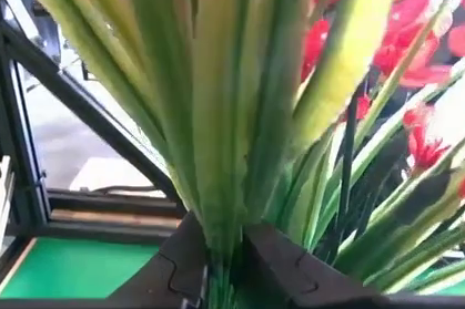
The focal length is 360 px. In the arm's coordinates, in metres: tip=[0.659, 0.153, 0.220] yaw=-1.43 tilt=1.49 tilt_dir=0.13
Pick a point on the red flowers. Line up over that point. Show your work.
Red flowers: at (220, 217)
Where the gripper would land: below the picture
Error right in the picture ≈ -0.003 m
Error up in the picture ≈ -0.017 m (measured in the arm's xy plane; from this camera angle, the point appears above the landing spot)
Picture right, in the arm's axes = (cos(yaw), sin(yaw)) = (cos(-1.43), sin(-1.43)) = (0.140, -0.990)
Picture up, in the arm's axes = (-sin(yaw), cos(yaw)) = (0.990, 0.140)
Move = error right × picture right + error up × picture up = -0.003 × (0.140, -0.990) + (-0.017) × (0.990, 0.140) = (-0.017, 0.001) m
Goal = tip + move = (0.659, 0.153) + (-0.017, 0.001) = (0.642, 0.154) m
Distance to move = √((-0.017)² + 0.001²) = 0.017 m
Lined up before the move (within 0.02 m)? 0.017 < 0.02, so yes
